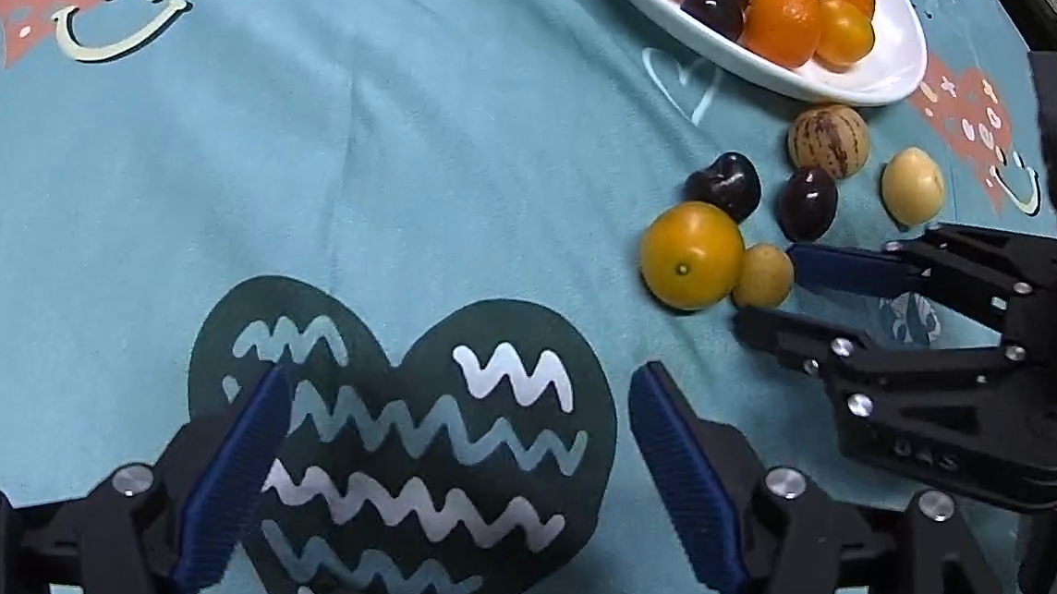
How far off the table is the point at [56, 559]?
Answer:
104 mm
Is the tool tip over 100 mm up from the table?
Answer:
No
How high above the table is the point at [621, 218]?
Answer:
0 mm
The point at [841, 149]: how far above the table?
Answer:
29 mm
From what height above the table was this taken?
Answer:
183 mm
